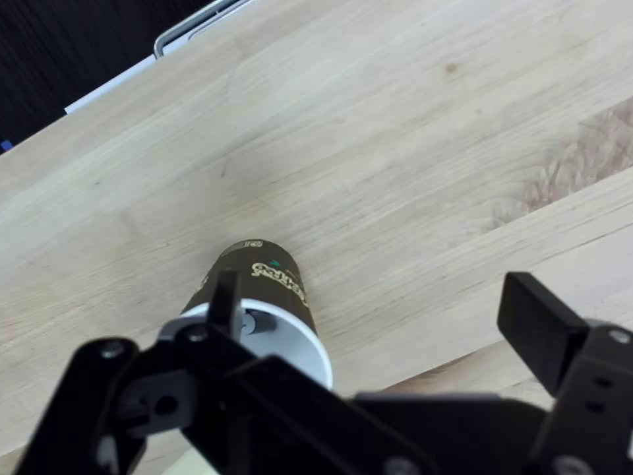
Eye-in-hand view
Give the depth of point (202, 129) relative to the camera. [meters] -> About 0.294 meters.
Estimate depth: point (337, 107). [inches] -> About 11.6 inches.
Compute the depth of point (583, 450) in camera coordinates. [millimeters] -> About 75 millimeters.
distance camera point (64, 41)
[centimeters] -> About 107.0 centimeters.
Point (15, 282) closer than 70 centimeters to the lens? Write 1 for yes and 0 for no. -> 1
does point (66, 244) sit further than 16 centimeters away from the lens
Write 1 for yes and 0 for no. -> 1
